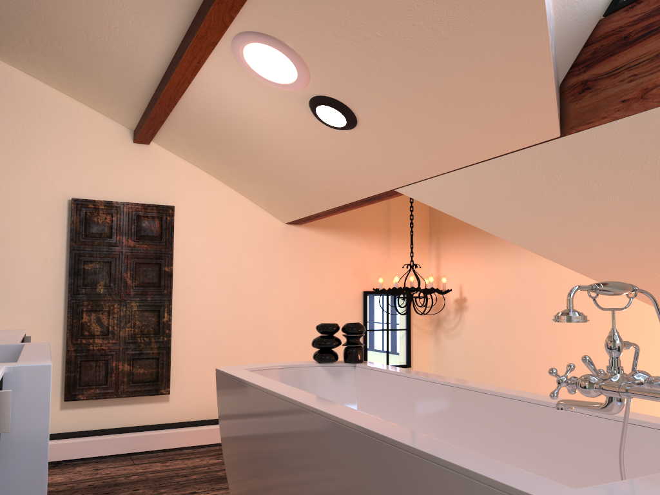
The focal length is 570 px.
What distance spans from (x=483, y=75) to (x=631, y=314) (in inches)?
77.0

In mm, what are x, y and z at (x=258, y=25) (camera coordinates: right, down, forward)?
(-278, -957, 2233)

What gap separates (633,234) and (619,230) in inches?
2.0

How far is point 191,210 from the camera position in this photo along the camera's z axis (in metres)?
4.03

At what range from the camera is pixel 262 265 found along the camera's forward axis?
13.9 feet

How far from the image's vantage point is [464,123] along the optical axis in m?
2.22

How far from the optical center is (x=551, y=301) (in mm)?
3729

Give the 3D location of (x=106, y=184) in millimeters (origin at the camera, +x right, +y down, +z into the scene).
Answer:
(-1482, -569, 3790)

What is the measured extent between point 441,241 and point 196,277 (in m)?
2.05

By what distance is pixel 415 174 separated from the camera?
2745 mm

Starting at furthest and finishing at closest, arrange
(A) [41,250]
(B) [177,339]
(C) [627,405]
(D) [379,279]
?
1. (D) [379,279]
2. (B) [177,339]
3. (A) [41,250]
4. (C) [627,405]

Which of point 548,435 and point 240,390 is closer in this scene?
point 548,435

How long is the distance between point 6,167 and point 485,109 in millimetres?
2948

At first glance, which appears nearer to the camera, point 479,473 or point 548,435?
point 479,473

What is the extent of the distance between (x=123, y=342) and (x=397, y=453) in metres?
2.86

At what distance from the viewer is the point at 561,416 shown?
5.77 ft

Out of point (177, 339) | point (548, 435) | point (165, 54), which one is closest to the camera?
point (548, 435)

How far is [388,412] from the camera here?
8.56ft

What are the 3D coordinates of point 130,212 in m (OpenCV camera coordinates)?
(-1.32, -0.38, 3.78)

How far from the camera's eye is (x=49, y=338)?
141 inches

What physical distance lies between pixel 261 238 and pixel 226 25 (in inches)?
84.0

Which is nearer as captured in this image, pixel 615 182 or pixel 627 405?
pixel 627 405

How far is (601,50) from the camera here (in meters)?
1.91
